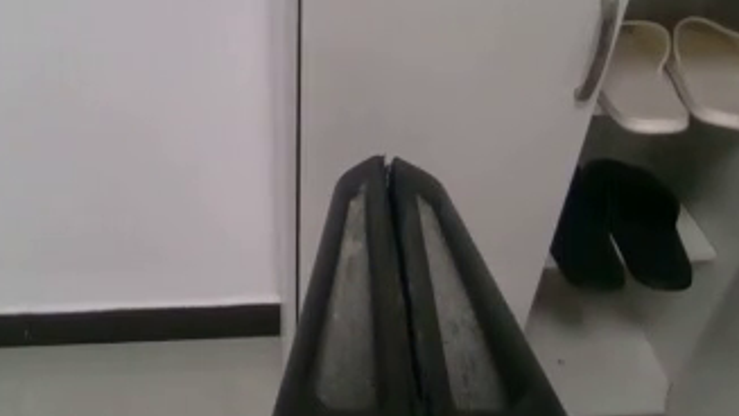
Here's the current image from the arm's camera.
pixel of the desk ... Not visible.
